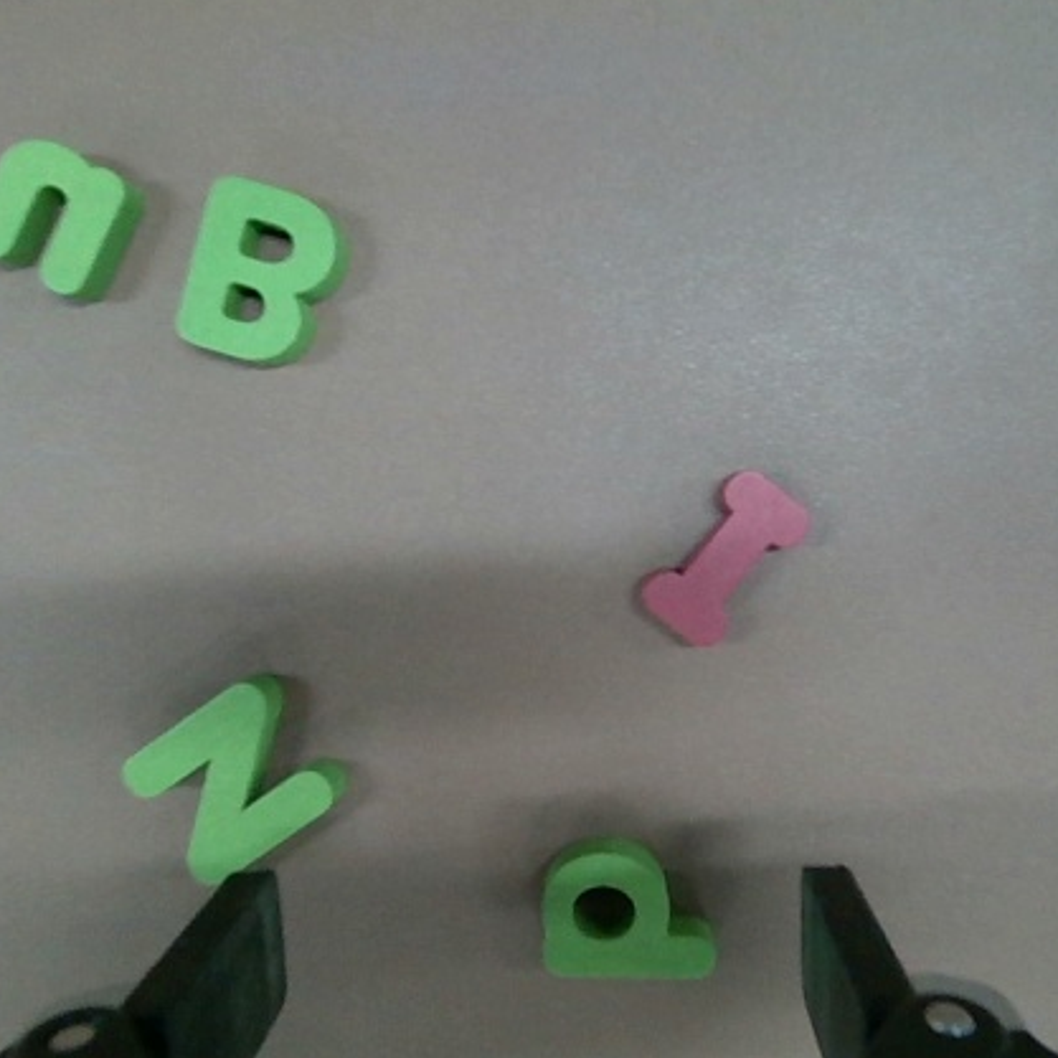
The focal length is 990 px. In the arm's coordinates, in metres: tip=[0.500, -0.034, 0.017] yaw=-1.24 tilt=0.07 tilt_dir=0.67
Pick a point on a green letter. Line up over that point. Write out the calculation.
Green letter: at (62, 201)
Going straight down, the gripper lands at: (551, 845)
Error right in the picture: about -0.089 m
Error up in the picture: about 0.122 m
Picture right, in the arm's axes = (cos(yaw), sin(yaw)) = (cos(-1.24), sin(-1.24)) = (0.325, -0.946)
Picture up, in the arm's axes = (-sin(yaw), cos(yaw)) = (0.946, 0.325)
Move = error right * picture right + error up * picture up = -0.089 * (0.325, -0.946) + 0.122 * (0.946, 0.325) = (0.086, 0.124) m
Target = tip + move = (0.500, -0.034) + (0.086, 0.124) = (0.586, 0.090) m
Distance to move = sqrt(0.086^2 + 0.124^2) = 0.151 m
Lined up before the move (within 0.02 m)? 0.151 >= 0.02, so no
